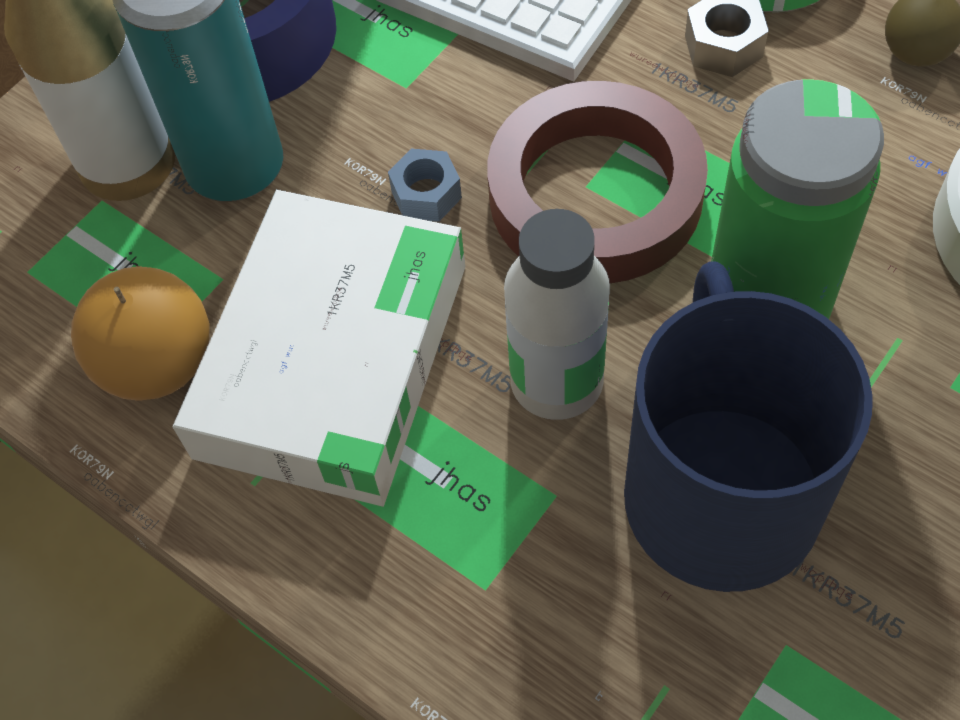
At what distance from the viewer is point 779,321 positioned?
520 millimetres

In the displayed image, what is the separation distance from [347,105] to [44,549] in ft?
2.664

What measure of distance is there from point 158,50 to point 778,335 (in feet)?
0.970

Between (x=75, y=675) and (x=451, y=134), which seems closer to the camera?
(x=451, y=134)

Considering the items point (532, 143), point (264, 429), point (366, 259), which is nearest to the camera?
point (264, 429)

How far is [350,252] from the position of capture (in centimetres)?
61.2

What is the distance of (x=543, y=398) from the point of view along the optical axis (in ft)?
1.926

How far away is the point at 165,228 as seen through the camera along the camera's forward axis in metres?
0.669

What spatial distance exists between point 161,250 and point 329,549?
0.621 ft

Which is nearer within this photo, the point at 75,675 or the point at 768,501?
the point at 768,501

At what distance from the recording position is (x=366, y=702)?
544 mm

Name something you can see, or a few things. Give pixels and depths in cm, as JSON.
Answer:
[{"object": "mug", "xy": [741, 428], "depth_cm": 59.2}, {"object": "nut", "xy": [420, 170], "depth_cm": 66.8}]

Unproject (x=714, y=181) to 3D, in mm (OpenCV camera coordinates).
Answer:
(120, -92, 665)

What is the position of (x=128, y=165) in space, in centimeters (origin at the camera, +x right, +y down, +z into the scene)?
(-17.8, -9.9, 65.7)

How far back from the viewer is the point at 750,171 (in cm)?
51.9

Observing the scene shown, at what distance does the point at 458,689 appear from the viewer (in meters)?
0.545

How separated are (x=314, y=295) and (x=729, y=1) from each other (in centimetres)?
28.3

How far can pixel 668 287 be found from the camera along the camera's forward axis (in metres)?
0.636
